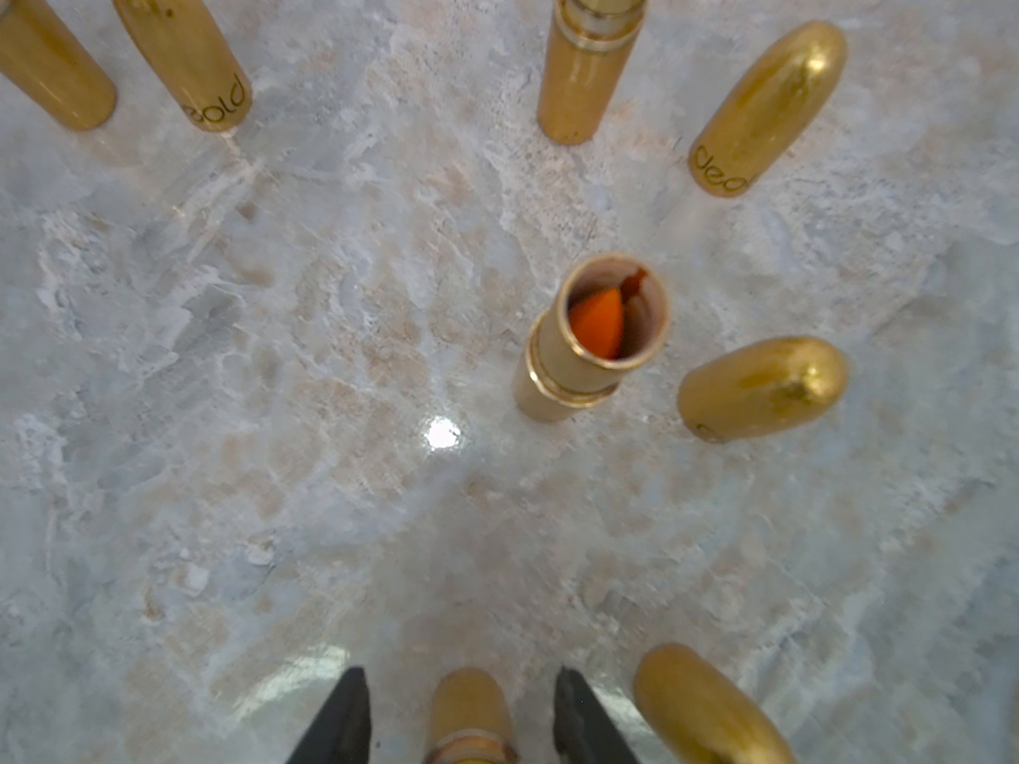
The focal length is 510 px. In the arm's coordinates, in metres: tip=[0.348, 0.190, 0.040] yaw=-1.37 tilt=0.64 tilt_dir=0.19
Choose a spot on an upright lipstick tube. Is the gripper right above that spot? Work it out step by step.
Upright lipstick tube: pixel (470, 736)
Going straight down, the gripper lands at: (472, 694)
Offset right in the picture ≈ -0.001 m
Offset up in the picture ≈ -0.004 m
Picture right, in the arm's axes = (cos(yaw), sin(yaw)) = (cos(-1.37), sin(-1.37)) = (0.199, -0.980)
Picture up, in the arm's axes = (-sin(yaw), cos(yaw)) = (0.980, 0.199)
Move = offset right · picture right + offset up · picture up = -0.001 · (0.199, -0.980) + (-0.004) · (0.980, 0.199) = (-0.004, 0.000) m
Goal = tip + move = (0.348, 0.190) + (-0.004, 0.000) = (0.344, 0.190) m
Distance to move = √((-0.004)² + 0.000²) = 0.004 m
Lined up (within 0.02 m)? 0.004 < 0.02, so yes
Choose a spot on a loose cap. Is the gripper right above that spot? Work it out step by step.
Loose cap: pixel (715, 728)
Going straight down, the gripper lands at: (472, 694)
Offset right in the picture ≈ 0.045 m
Offset up in the picture ≈ -0.005 m
Picture right, in the arm's axes = (cos(yaw), sin(yaw)) = (cos(-1.37), sin(-1.37)) = (0.199, -0.980)
Picture up, in the arm's axes = (-sin(yaw), cos(yaw)) = (0.980, 0.199)
Move = offset right · picture right + offset up · picture up = 0.045 · (0.199, -0.980) + (-0.005) · (0.980, 0.199) = (0.004, -0.045) m
Goal = tip + move = (0.348, 0.190) + (0.004, -0.045) = (0.352, 0.145) m
Distance to move = √(0.004² + (-0.045)²) = 0.045 m
Lined up (within 0.02 m)? 0.045 ≥ 0.02, so no
